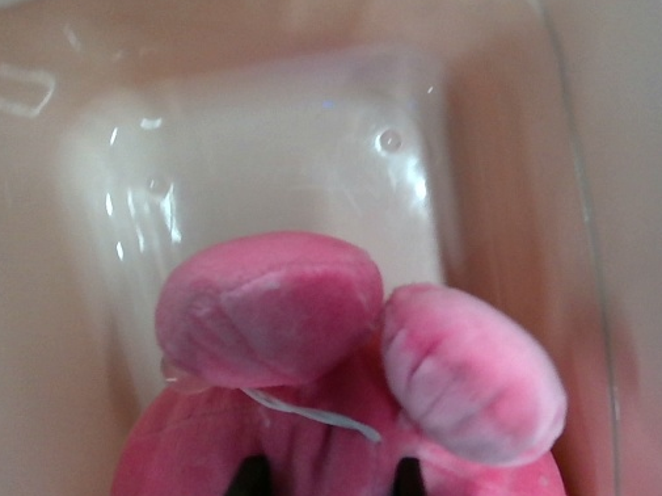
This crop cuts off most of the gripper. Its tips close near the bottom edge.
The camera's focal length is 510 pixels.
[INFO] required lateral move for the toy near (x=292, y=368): left
